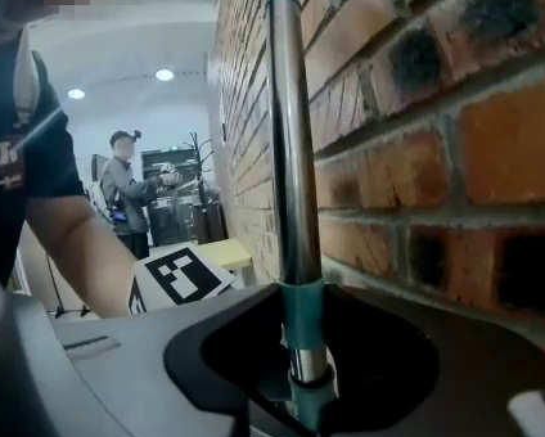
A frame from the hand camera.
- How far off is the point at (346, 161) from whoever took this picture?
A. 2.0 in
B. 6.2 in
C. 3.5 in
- B
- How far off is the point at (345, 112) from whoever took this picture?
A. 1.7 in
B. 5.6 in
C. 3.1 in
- B
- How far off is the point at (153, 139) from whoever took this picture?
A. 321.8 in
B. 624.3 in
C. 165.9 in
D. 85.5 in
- C
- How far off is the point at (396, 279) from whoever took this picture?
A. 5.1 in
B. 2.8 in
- A
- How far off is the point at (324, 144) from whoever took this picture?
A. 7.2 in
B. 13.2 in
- A
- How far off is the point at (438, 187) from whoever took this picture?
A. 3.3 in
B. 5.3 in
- A
